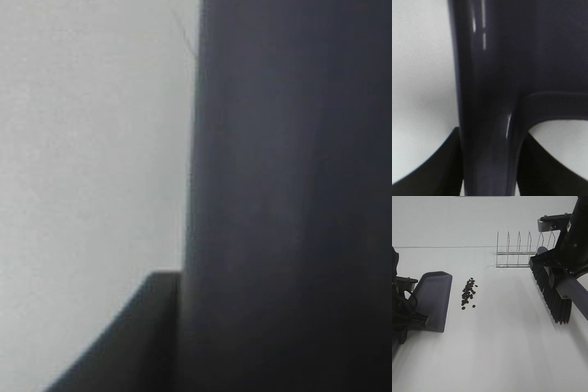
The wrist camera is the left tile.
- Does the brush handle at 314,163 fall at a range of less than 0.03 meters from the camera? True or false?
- False
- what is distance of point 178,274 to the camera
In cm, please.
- 11.6 centimeters
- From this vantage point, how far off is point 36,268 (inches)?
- 9.6 inches
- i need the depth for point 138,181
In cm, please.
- 23.7 centimeters
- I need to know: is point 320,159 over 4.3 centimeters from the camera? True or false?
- True
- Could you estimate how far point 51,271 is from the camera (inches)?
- 9.6 inches
